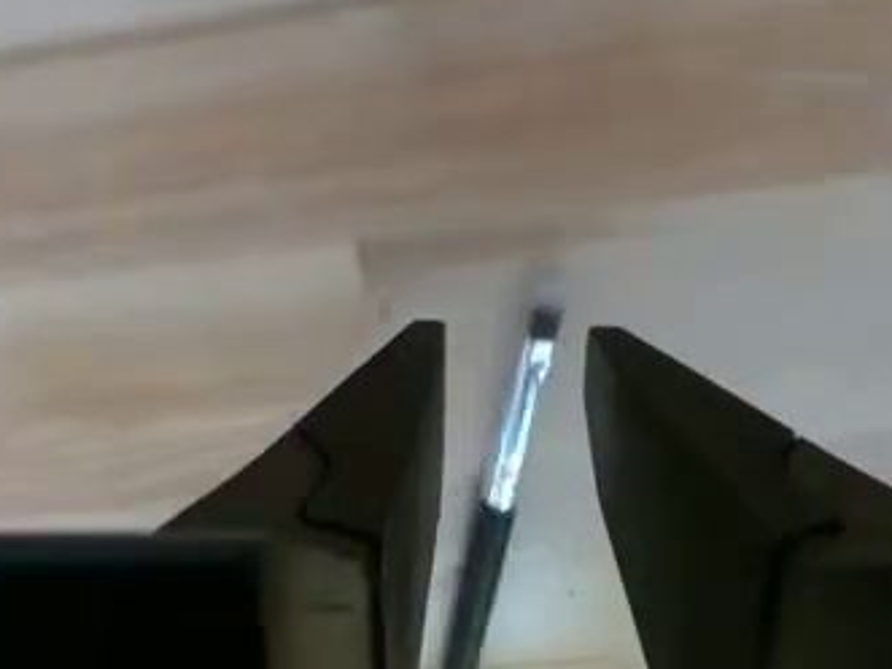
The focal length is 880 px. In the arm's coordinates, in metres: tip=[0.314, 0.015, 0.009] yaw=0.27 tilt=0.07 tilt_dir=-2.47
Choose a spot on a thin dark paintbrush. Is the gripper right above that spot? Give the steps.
Thin dark paintbrush: at (518, 405)
Going straight down, the gripper lands at: (519, 274)
Offset right in the picture ≈ 0.001 m
Offset up in the picture ≈ -0.023 m
Picture right, in the arm's axes = (cos(yaw), sin(yaw)) = (cos(0.27), sin(0.27)) = (0.964, 0.267)
Picture up, in the arm's axes = (-sin(yaw), cos(yaw)) = (-0.267, 0.964)
Move = offset right × picture right + offset up × picture up = 0.001 × (0.964, 0.267) + (-0.023) × (-0.267, 0.964) = (0.007, -0.022) m
New position = tip + move = (0.314, 0.015) + (0.007, -0.022) = (0.321, -0.007) m
Distance to move = √(0.007² + (-0.022)²) = 0.023 m
Lined up (within 0.02 m)? 0.023 ≥ 0.02, so no
